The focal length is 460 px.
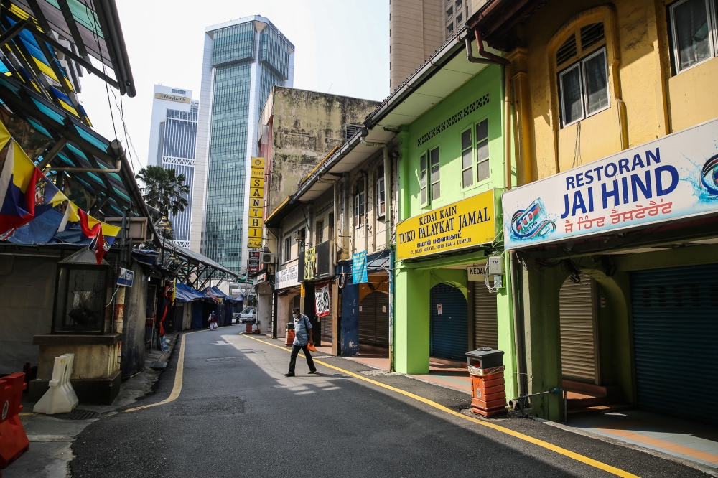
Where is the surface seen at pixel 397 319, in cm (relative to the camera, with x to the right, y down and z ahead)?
(111, 233, 1337)

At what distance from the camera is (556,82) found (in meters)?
8.23

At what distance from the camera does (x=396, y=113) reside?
41.3 ft

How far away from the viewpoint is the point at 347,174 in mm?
18078

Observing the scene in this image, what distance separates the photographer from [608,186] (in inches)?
247

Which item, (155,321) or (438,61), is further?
(155,321)

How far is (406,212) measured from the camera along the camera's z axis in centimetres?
1315

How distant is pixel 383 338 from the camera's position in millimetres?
19484

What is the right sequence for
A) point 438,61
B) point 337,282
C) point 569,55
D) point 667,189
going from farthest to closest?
point 337,282, point 438,61, point 569,55, point 667,189

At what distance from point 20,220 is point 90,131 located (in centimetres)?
391

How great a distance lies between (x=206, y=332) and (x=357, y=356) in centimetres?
2027

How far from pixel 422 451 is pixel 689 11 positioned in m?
6.81

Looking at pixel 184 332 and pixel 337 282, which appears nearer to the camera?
pixel 337 282

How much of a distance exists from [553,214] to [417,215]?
205 inches

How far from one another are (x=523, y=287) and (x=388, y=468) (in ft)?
14.0

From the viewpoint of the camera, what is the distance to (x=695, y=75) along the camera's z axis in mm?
5949

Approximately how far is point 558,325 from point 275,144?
23897 mm

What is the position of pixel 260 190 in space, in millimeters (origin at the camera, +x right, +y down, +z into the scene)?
(-6374, -3129, 29891)

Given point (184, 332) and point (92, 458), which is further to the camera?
point (184, 332)

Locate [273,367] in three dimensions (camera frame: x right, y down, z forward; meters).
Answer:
(-2.55, 3.84, 13.78)

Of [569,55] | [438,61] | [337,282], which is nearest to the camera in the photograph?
[569,55]

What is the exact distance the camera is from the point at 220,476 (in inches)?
197

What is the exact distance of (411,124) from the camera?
43.7ft
